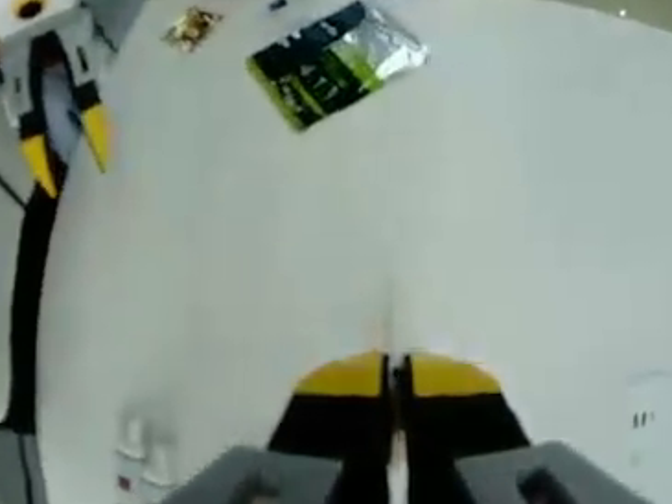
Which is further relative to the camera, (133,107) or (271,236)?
(133,107)

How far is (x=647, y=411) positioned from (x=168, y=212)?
467mm

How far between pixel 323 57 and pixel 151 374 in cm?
33.7

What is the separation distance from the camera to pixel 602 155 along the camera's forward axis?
0.967 ft

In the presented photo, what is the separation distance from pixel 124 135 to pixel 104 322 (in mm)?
193

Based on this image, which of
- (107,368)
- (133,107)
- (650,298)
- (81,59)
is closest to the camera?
(81,59)

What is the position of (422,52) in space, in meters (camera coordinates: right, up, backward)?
(0.082, 0.197, -0.338)

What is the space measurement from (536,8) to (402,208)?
1.007 feet

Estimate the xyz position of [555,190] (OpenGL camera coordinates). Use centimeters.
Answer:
(19.0, 4.9, -29.4)

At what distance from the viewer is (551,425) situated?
10.01 inches

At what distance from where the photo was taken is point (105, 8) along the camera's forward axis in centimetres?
63.1

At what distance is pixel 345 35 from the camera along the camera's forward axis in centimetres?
35.1

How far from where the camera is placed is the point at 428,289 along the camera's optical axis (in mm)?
291

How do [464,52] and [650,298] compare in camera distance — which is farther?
[464,52]

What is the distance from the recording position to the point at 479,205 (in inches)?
11.81

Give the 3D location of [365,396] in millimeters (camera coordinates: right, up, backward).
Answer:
(6, -38, -95)

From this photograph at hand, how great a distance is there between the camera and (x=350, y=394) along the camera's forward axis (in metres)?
0.10

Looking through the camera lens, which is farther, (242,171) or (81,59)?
(242,171)

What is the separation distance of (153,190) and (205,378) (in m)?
0.18

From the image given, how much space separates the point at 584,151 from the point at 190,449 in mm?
445

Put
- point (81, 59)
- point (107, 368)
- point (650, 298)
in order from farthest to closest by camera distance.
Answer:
point (107, 368) > point (650, 298) > point (81, 59)

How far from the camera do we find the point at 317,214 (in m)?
0.31

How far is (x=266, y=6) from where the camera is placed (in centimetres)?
37.6
